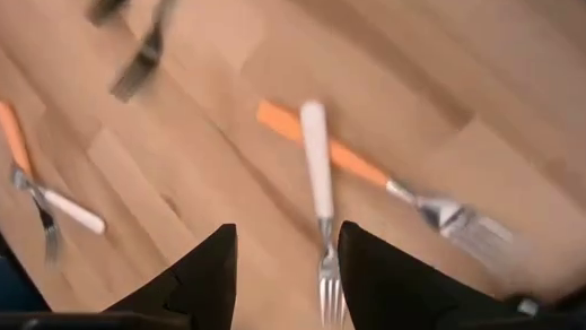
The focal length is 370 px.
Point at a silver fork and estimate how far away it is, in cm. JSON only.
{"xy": [313, 122], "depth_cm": 26.1}
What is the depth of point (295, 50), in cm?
27.8
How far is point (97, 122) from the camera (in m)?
0.38
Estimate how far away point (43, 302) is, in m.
0.46
